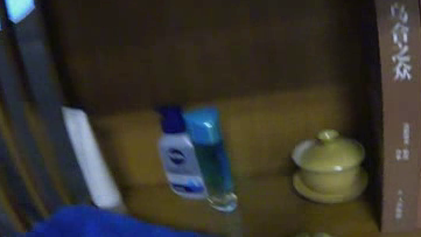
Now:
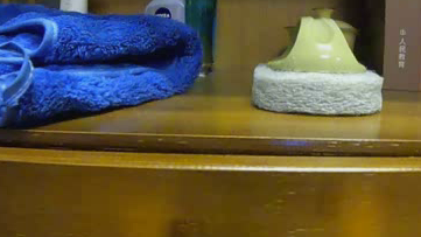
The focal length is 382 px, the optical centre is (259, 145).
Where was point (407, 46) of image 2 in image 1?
[404, 201]
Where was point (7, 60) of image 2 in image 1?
out of view
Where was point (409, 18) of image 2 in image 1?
[407, 179]
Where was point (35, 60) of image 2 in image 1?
out of view
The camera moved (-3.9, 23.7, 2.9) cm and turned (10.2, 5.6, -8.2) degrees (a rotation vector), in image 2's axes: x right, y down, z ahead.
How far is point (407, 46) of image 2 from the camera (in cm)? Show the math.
In image 1: (404, 201)
Lens distortion: too large to triangulate
Estimated depth ≈ 30.9 cm
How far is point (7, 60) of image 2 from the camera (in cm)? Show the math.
In image 1: out of view, so can't triangulate
Estimated depth ≈ 15.0 cm
